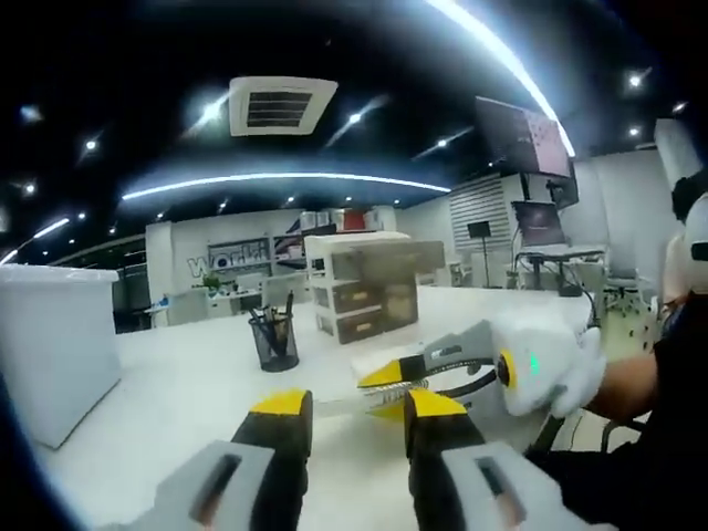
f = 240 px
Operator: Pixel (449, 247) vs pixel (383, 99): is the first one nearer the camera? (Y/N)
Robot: N
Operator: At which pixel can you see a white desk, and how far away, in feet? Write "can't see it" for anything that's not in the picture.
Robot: (188, 386), 1.0 feet
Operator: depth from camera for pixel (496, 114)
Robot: 2.2 feet
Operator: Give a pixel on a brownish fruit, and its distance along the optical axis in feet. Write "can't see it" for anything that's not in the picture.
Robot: can't see it
